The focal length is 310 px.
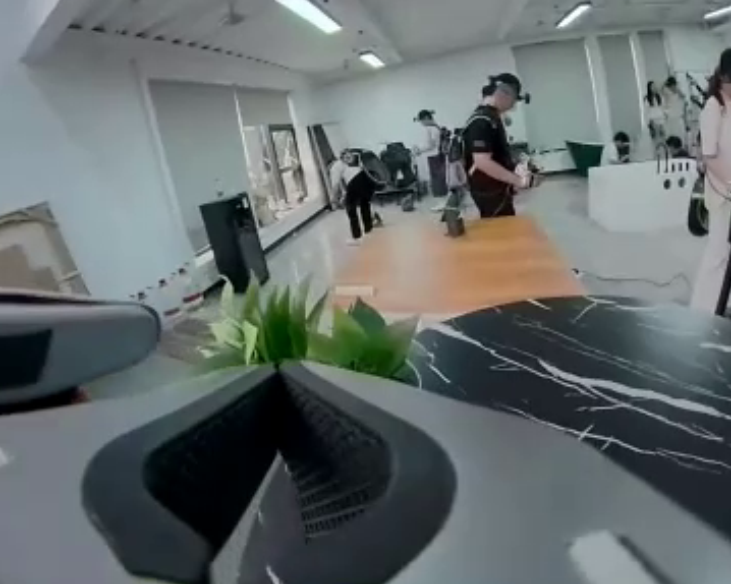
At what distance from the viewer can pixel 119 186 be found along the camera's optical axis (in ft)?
6.735

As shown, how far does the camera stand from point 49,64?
1.127m

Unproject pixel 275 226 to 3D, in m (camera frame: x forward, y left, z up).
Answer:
(4.501, 1.359, 0.978)

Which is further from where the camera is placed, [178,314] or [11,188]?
[178,314]

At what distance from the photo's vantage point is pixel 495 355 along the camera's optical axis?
52.4cm

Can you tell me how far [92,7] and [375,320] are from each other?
2.874 metres

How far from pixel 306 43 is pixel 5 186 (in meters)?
4.081

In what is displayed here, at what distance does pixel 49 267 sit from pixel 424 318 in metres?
2.551

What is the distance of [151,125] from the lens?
88.34 inches

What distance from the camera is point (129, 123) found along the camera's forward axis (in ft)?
6.611

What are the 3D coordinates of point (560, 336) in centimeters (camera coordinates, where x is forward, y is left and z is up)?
(53.1, -34.0, -8.8)

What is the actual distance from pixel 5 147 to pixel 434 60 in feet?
19.494

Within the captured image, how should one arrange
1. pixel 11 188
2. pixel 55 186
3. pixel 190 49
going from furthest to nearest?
pixel 190 49 → pixel 55 186 → pixel 11 188

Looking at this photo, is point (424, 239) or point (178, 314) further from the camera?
point (178, 314)

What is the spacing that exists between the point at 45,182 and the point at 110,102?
1.007m

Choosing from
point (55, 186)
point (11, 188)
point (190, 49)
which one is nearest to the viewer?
point (11, 188)

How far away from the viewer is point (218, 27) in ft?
7.103

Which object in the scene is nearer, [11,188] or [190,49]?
[11,188]

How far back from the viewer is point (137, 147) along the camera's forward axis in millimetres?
2163

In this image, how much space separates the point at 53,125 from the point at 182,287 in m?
2.034

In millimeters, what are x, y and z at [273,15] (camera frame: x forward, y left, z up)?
(2283, 823, 2876)

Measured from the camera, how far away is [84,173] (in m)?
1.708

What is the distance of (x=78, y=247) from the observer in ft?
5.825
